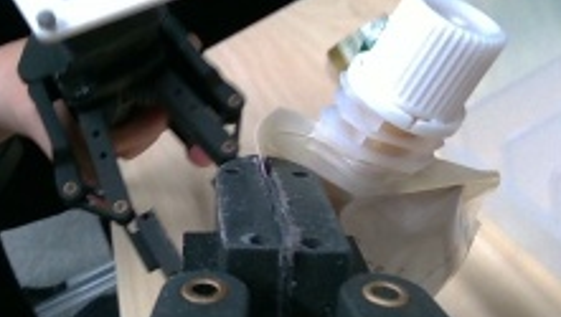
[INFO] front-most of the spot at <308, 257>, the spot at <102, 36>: spot at <308, 257>
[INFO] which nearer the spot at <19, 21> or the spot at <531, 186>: spot at <531, 186>
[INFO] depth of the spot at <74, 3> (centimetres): 19
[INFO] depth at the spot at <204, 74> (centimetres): 25
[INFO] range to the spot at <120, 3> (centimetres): 20
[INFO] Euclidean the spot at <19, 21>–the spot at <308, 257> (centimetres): 110
